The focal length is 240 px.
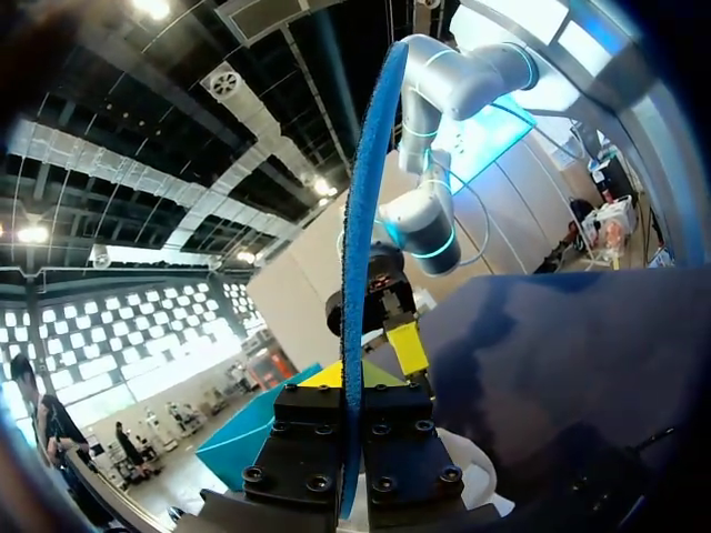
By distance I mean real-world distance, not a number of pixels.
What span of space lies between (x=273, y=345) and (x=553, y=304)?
13.782ft

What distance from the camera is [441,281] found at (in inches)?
78.63

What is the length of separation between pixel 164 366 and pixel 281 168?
6.706m

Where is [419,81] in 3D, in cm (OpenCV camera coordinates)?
(11.4, -33.0, 29.6)

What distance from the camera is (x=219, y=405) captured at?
5.228m

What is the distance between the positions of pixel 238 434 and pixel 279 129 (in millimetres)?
5783

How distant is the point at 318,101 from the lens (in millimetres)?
4576

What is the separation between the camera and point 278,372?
382.3cm

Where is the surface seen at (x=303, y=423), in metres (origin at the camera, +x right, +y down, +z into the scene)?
(-0.017, 0.053, 0.069)

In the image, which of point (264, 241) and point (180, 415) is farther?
point (264, 241)

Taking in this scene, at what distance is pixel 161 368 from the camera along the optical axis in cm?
455.0

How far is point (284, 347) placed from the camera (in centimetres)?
262.0

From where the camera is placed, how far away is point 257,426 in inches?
23.14

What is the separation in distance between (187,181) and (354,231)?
6148 millimetres

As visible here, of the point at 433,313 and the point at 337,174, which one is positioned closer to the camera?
the point at 433,313

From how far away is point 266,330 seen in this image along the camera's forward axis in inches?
157.08

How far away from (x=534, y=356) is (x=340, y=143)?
278.90 inches

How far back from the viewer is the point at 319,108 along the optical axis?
4.805 m

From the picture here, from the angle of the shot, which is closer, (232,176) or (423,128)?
(423,128)

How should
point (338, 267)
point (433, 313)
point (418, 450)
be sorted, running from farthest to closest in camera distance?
point (338, 267), point (433, 313), point (418, 450)

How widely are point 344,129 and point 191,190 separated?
14.435 feet

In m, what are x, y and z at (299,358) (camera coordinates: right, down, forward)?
(-0.640, 1.014, 2.596)

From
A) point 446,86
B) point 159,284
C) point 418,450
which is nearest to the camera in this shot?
point 418,450
